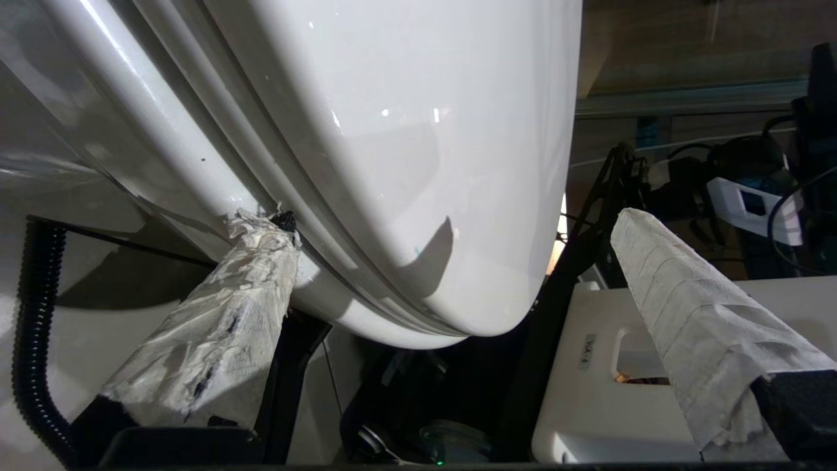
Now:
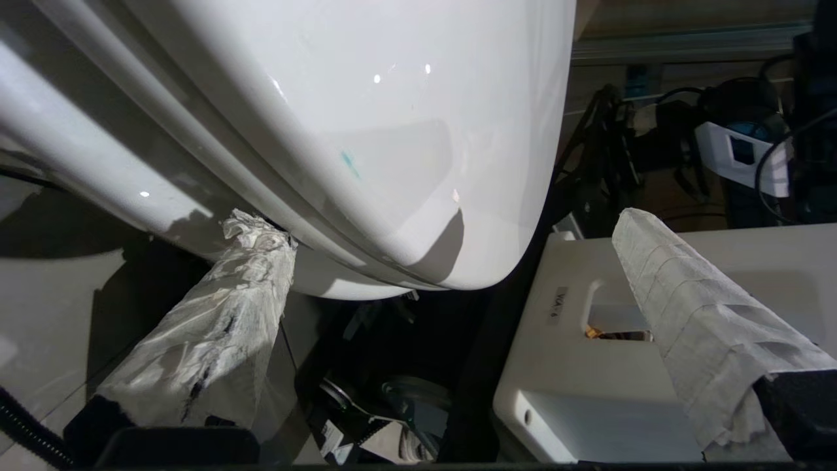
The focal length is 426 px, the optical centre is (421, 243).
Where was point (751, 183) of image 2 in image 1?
[764, 232]
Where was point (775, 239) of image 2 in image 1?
[787, 290]
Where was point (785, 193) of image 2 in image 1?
[798, 242]
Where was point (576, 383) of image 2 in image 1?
[609, 425]
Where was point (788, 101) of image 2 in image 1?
[793, 157]
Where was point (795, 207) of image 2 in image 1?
[810, 254]
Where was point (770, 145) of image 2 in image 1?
[779, 198]
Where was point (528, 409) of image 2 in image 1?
[565, 452]
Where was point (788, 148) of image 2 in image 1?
[797, 200]
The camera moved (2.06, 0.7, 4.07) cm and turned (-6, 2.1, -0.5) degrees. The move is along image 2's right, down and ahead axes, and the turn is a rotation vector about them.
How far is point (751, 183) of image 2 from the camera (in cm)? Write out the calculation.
In image 1: (764, 232)
Lens distortion: small
Corrected for the turn = (764, 232) rotated by (6, -2.1, 0.5) degrees = (742, 191)
Disparity in x = 742 - 751 = -9 px, too small to triangulate
Depth by eye ≈ 51.8 cm
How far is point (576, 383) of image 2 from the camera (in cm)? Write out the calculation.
In image 1: (609, 425)
Lens distortion: small
Corrected for the turn = (609, 425) rotated by (6, -2.1, 0.5) degrees = (583, 374)
Disparity in y = 374 - 383 = -9 px, too small to triangulate
Depth by eye ≈ 30.0 cm
